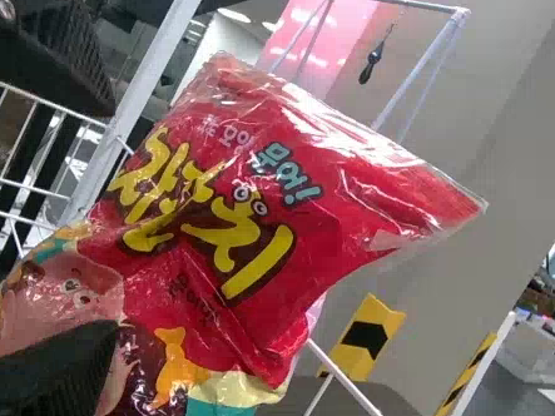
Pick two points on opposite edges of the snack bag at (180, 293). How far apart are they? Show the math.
Real size ≈ 12.0 cm
Opposite edges: (92, 208), (283, 393)
Size in the image = sqrt((283 - 92)^2 + (393 - 208)^2) = 266 px
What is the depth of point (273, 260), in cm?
18.3
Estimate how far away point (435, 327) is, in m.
1.607
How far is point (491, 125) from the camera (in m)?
1.311
